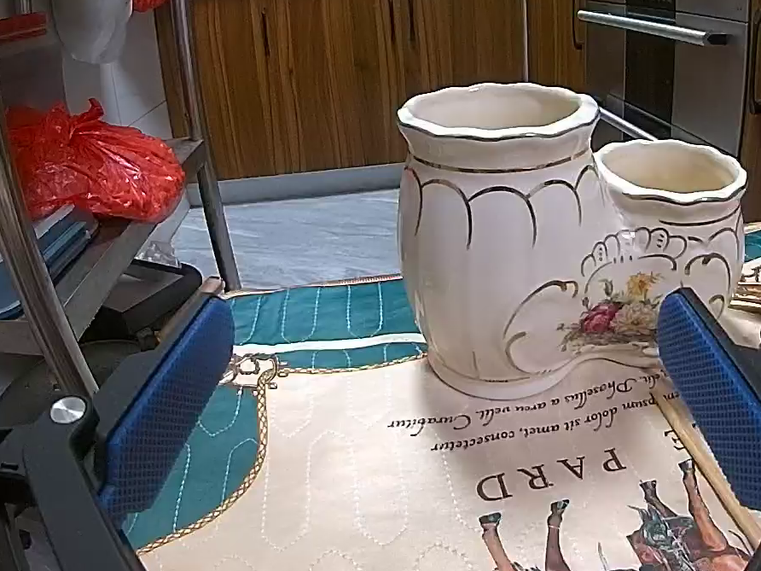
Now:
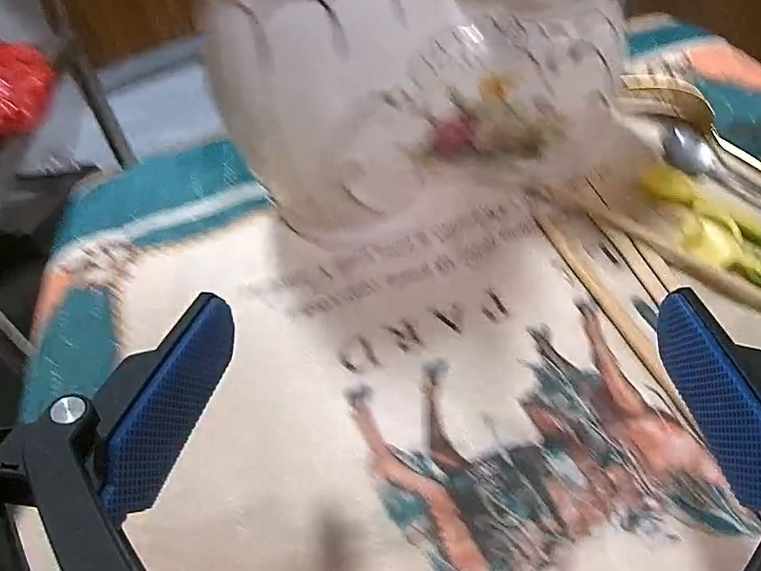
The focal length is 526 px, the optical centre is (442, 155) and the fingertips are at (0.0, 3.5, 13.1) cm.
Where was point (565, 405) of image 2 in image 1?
[663, 542]
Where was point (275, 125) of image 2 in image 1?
[462, 291]
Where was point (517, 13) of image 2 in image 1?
[664, 223]
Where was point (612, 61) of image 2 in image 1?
[733, 268]
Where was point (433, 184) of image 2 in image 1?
[574, 357]
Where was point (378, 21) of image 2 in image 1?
[562, 220]
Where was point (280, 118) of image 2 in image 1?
[468, 286]
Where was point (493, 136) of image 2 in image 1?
[630, 323]
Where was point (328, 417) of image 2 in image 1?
[460, 534]
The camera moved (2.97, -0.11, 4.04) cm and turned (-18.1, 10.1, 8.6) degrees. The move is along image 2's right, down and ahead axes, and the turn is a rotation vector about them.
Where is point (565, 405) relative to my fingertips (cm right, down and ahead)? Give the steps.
In image 1: (663, 542)
Lens distortion: too large to triangulate
Estimated depth ≈ 14.8 cm
Right of the camera ≈ 3.9 cm
Down from the camera ≈ 7.8 cm
From the fingertips = (right, down, depth) − fingertips = (3.9, 7.8, 14.8) − (0.0, 3.5, 13.1) = (3.9, 4.3, 1.7) cm
If I closed now, would that point be between the fingertips? no
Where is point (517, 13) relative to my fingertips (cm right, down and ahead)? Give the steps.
In image 1: (664, 223)
Lens distortion: too large to triangulate
Estimated depth ≈ 17.9 cm
Right of the camera ≈ 2.6 cm
Down from the camera ≈ -5.0 cm
From the fingertips = (right, down, depth) − fingertips = (2.6, -5.0, 17.9) − (0.0, 3.5, 13.1) = (2.6, -8.5, 4.8) cm
If I closed now, would that point be between the fingertips? no
